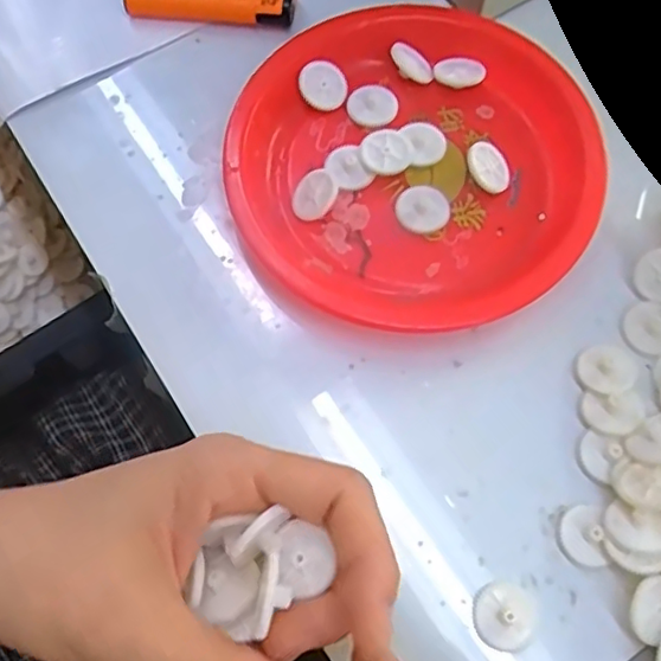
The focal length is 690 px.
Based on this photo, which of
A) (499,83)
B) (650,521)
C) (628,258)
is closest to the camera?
(650,521)

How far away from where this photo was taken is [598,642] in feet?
0.768

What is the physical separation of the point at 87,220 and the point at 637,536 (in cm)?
24.7

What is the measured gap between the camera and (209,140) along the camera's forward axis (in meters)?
0.306

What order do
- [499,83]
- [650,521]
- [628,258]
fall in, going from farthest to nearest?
[499,83]
[628,258]
[650,521]

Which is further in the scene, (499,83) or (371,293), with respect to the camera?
(499,83)

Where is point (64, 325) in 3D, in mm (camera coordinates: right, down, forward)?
(-145, -3, 373)

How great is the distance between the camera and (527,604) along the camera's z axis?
0.777 feet

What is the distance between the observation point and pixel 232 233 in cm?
28.8

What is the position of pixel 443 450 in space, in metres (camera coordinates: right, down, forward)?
(0.042, 0.045, 0.258)

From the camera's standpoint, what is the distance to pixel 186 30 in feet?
1.067

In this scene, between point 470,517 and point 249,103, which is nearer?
point 470,517

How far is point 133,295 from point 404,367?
11.5cm

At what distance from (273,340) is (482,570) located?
115 millimetres

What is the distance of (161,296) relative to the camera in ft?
0.922

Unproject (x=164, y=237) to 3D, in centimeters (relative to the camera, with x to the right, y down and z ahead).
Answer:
(-7.1, -3.9, 29.0)

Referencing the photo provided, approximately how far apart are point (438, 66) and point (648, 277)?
130 mm

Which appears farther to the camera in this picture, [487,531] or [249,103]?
[249,103]

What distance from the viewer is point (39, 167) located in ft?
0.993

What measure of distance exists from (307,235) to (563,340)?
0.370 ft

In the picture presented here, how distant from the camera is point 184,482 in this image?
7.72 inches

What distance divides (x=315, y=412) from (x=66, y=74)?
19.6 centimetres

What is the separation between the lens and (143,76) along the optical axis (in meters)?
0.321
